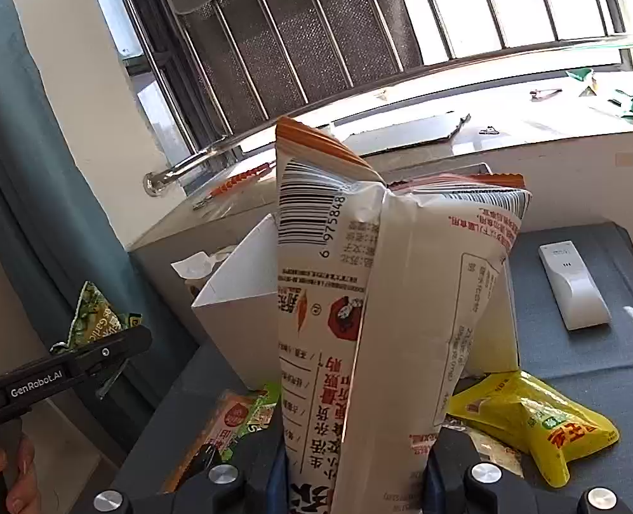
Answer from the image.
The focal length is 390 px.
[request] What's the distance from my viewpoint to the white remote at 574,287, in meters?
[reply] Roughly 0.328 meters.
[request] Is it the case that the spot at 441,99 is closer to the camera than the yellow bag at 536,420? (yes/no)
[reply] no
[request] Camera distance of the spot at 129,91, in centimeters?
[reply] Its depth is about 94.8 centimeters.
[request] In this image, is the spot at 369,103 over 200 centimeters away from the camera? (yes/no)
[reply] no
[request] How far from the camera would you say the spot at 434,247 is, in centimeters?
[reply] Looks like 8.1 centimeters.
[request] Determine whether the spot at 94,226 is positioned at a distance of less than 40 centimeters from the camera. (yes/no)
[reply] no
